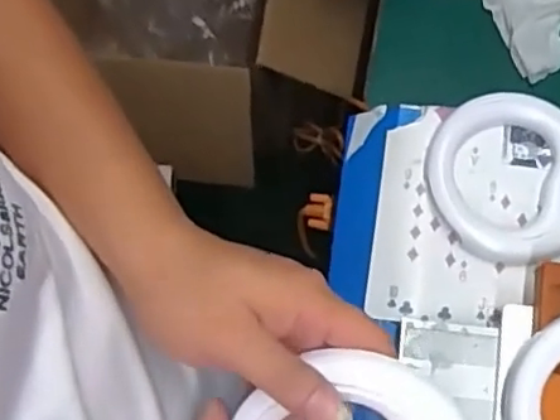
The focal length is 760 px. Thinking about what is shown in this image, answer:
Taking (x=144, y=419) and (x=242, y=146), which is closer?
(x=144, y=419)

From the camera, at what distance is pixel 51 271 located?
0.366m

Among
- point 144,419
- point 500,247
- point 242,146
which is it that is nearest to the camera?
point 144,419

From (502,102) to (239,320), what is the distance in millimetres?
319

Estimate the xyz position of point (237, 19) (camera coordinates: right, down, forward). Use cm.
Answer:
(-6.6, -31.8, 129.4)

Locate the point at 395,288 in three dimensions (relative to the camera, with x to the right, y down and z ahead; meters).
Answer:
(0.086, 0.058, 0.555)

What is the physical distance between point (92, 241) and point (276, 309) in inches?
4.27

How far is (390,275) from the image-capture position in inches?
22.02

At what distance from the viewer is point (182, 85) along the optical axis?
0.967 m

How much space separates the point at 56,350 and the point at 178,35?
977 mm

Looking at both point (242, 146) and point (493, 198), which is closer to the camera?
point (493, 198)

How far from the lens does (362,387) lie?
360mm

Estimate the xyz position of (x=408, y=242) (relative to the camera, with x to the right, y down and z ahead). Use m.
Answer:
(0.097, 0.025, 0.564)

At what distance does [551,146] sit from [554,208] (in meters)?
0.053

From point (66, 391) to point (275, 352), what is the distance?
0.098 metres

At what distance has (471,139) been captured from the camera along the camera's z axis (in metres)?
0.583

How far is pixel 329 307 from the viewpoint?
36.5 centimetres

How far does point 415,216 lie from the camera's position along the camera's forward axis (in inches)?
22.42

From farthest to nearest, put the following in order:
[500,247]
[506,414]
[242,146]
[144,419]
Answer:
[242,146] > [500,247] > [506,414] > [144,419]

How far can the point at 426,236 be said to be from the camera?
0.564m

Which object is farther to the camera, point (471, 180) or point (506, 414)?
point (471, 180)

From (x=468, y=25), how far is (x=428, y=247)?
1.132 ft

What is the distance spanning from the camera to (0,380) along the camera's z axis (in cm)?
31.8
